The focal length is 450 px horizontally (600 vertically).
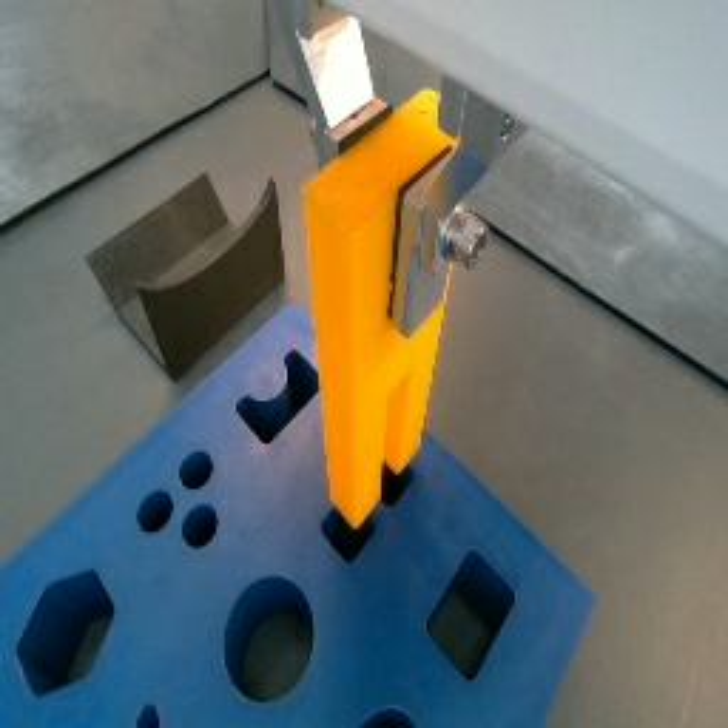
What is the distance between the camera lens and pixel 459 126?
0.107 metres

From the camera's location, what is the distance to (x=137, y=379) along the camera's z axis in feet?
1.125

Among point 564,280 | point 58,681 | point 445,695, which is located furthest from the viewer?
point 564,280

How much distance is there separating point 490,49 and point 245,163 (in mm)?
451

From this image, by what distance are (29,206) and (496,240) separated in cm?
45.5

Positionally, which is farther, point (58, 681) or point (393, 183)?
point (58, 681)

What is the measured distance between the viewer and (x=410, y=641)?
212 millimetres

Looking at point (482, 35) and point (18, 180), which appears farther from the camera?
point (18, 180)

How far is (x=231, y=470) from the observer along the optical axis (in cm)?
25.3

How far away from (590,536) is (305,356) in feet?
0.679

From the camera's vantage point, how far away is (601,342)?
0.371m

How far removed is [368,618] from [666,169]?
195mm

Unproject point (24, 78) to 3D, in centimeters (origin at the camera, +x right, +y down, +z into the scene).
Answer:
(-30.7, -20.1, 40.9)

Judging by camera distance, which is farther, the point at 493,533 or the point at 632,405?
the point at 632,405

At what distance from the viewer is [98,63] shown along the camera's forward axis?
0.447 m

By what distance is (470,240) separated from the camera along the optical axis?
0.111 meters

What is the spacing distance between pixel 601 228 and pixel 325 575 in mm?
328

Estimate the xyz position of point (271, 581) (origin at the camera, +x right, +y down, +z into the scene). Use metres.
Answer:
(-0.043, 0.083, 0.229)

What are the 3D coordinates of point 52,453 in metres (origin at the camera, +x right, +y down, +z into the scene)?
(-0.214, 0.046, 0.311)

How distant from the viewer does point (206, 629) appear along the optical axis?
0.212 meters

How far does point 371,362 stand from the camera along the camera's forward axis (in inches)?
5.83

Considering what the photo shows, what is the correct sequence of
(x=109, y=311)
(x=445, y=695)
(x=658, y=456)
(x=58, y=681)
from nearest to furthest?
(x=445, y=695), (x=58, y=681), (x=658, y=456), (x=109, y=311)

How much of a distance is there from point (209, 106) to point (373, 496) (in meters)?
0.466
